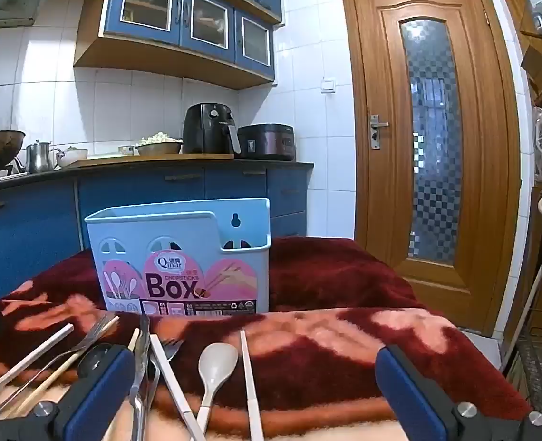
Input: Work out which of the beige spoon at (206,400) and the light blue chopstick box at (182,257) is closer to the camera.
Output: the beige spoon
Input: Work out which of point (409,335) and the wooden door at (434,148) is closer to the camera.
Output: point (409,335)
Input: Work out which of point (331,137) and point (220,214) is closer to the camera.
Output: point (220,214)
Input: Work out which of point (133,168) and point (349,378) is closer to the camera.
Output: point (349,378)
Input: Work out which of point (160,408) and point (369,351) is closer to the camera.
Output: point (160,408)
